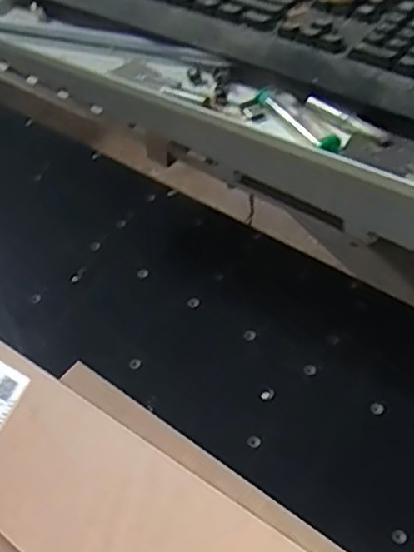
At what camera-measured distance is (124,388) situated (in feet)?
1.970

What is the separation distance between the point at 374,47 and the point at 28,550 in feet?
1.409

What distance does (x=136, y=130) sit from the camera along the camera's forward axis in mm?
1498

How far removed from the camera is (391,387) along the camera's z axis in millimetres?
593

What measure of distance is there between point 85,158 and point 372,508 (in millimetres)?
537

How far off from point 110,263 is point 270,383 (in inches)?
8.89

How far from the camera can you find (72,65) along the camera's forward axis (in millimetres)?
558

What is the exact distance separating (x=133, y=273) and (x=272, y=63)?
268 millimetres

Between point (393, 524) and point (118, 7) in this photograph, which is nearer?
point (393, 524)

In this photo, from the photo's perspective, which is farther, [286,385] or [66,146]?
[66,146]

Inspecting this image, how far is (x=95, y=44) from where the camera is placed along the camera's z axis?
0.558m

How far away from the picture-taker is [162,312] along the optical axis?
652 mm

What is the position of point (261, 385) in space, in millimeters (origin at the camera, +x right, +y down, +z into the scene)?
(51, 105, 593)

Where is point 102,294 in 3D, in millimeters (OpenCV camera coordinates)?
(-111, 20, 663)

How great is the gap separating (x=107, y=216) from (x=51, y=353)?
188mm

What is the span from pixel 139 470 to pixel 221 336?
322mm

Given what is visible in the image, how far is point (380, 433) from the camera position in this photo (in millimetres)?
564

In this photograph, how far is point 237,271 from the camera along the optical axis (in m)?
0.687

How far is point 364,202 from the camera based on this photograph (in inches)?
39.52

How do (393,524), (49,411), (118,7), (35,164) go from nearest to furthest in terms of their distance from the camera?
(49,411) < (393,524) < (118,7) < (35,164)

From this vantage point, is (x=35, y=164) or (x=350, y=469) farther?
(x=35, y=164)

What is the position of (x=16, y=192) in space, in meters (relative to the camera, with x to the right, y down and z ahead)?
(-0.235, -0.101, 0.771)

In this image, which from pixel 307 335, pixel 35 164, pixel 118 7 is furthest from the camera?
pixel 35 164
